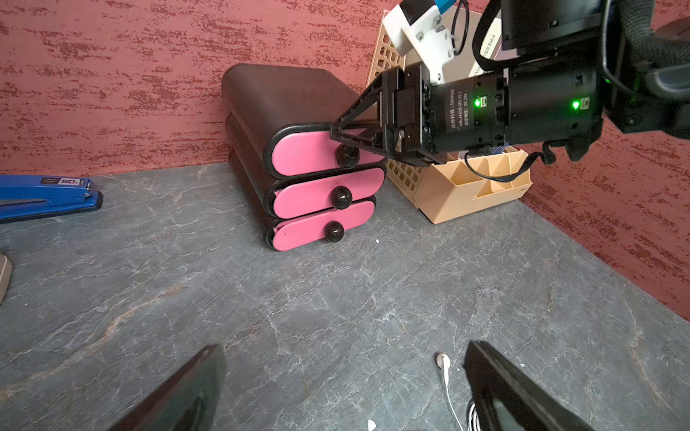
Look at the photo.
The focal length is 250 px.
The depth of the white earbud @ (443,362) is 31 centimetres.
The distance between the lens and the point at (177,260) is 34 centimetres.
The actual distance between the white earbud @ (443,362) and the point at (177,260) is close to 36 centimetres.
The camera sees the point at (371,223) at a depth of 47 centimetres.
